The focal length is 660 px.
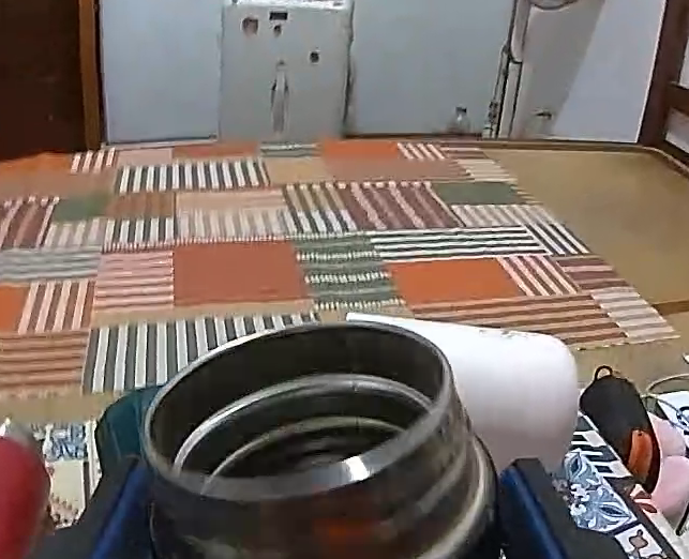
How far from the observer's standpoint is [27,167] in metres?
1.25

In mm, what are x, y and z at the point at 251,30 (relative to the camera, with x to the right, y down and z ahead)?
(-254, -690, 1721)

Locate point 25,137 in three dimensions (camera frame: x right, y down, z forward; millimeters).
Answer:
(-1377, -625, 2573)

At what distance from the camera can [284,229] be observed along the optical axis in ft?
3.47

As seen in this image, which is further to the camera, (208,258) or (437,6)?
(437,6)

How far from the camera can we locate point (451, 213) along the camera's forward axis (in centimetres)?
116.0

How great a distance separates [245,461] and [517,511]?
2.17 inches

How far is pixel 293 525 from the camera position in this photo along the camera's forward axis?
0.09m

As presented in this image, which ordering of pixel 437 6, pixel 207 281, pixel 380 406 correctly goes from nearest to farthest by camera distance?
1. pixel 380 406
2. pixel 207 281
3. pixel 437 6

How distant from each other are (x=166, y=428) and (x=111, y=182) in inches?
46.15

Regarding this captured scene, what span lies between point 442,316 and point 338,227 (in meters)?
0.29

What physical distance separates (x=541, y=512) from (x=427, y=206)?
1106 millimetres

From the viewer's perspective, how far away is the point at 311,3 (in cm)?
170.8

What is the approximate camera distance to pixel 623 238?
3.763 ft

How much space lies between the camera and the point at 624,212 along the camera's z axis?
125.8 cm

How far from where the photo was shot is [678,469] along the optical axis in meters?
0.56

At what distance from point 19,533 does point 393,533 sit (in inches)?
9.83

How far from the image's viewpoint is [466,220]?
114.4 cm

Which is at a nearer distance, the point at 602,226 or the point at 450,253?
the point at 450,253

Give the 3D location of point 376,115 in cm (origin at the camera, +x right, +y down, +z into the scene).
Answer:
(11.7, -59.3, 232.8)

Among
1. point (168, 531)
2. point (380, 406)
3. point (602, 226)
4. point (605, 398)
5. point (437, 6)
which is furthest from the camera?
point (437, 6)

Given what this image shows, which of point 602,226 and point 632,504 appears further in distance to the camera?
point 602,226

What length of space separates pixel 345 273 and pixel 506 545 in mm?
844
